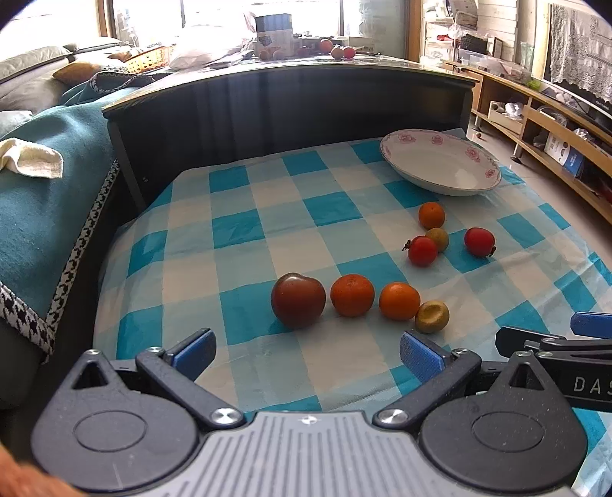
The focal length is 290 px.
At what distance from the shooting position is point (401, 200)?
337mm

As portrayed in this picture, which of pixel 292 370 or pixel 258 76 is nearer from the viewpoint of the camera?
pixel 292 370

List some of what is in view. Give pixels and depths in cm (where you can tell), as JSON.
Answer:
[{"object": "tan fruit", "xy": [432, 316], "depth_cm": 20.5}, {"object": "dark red tomato", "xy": [297, 300], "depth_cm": 20.5}, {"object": "dark cabinet wall", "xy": [291, 111], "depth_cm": 38.8}, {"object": "teal blanket", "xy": [46, 214]}]

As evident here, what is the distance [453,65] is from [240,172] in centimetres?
180.2

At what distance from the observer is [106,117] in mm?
313

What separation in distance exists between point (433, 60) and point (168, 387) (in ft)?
7.877

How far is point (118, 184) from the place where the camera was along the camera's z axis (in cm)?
38.8

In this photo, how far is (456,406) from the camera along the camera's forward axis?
0.057m

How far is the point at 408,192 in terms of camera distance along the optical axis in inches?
13.78

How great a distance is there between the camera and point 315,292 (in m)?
0.209

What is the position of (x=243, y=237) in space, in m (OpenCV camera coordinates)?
(-0.070, -0.030, 0.298)

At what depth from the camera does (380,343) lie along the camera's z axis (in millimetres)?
211

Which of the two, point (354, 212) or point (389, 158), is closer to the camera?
point (354, 212)

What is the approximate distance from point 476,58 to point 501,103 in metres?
0.309

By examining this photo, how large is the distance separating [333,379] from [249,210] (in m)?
0.220

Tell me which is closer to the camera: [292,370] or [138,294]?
[292,370]

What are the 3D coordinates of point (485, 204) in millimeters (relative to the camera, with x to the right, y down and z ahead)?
(243, -83, 330)

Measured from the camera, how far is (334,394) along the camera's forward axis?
18.5 cm
